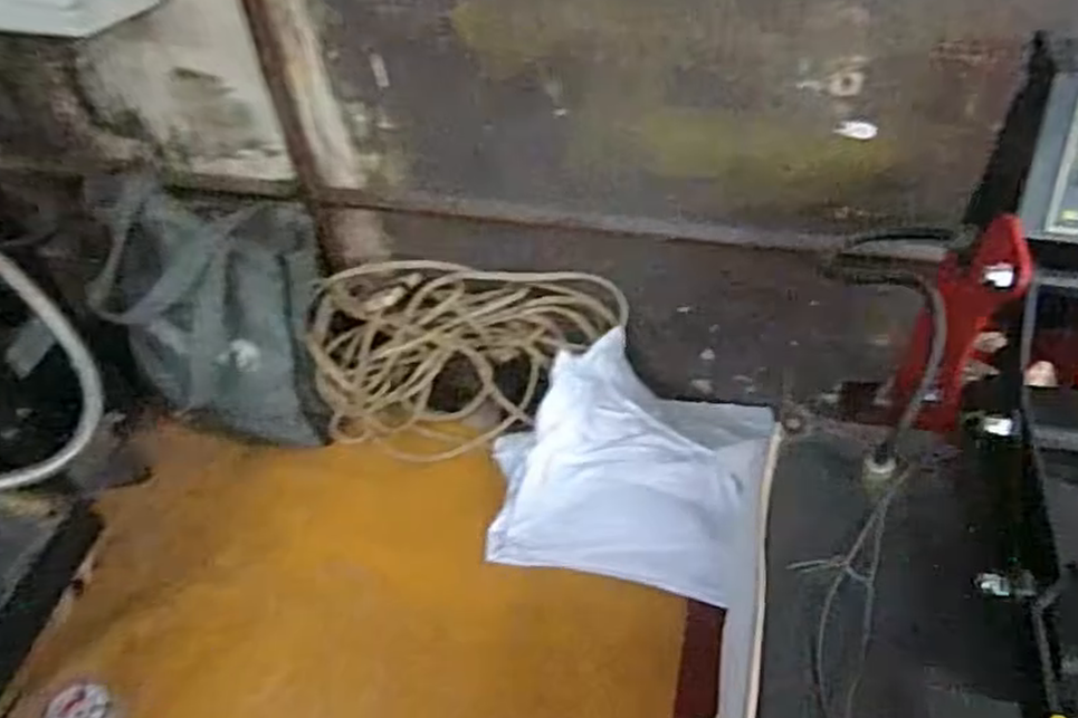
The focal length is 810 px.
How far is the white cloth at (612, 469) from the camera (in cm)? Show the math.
Edges: (495, 443), (757, 495)
Physical size ~ 29.8 cm
Size in the image = sqrt((757 - 495)**2 + (495 - 443)**2) = 267 px
Distance from the camera = focal length * physical size / size in the image = 810 * 29.8 / 267 = 90.4 cm
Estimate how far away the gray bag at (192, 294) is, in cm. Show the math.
Edges: (256, 202), (256, 442)
Physical size ~ 26.1 cm
Size in the image = 442 - 202 = 240 px
Distance from the camera = focal length * physical size / size in the image = 810 * 26.1 / 240 = 88.1 cm
